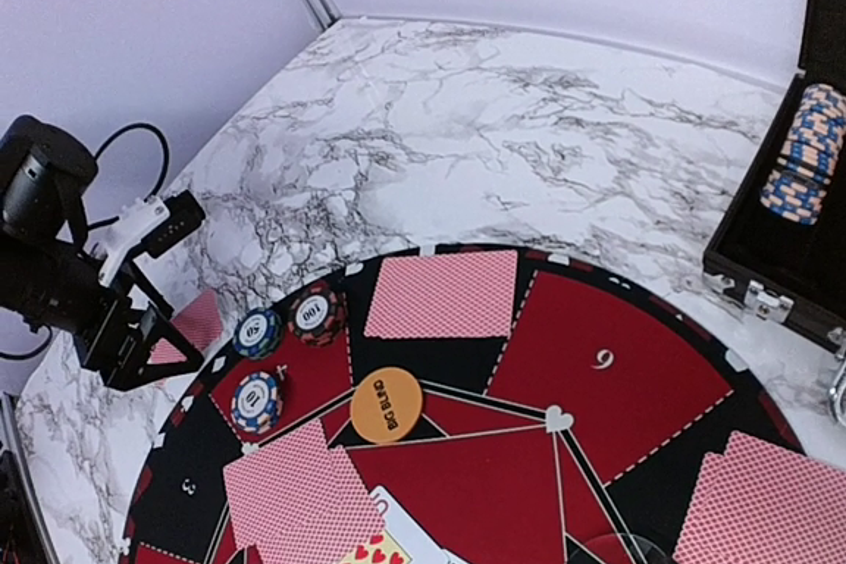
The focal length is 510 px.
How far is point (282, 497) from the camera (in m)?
0.303
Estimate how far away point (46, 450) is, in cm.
42.1
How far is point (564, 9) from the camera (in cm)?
42.4
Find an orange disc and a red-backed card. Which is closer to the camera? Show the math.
Orange disc: pixel (389, 397), depth ≈ 30.8 cm
Red-backed card: pixel (771, 526), depth ≈ 21.0 cm
Depths: 21.0 < 30.8
Answer: red-backed card
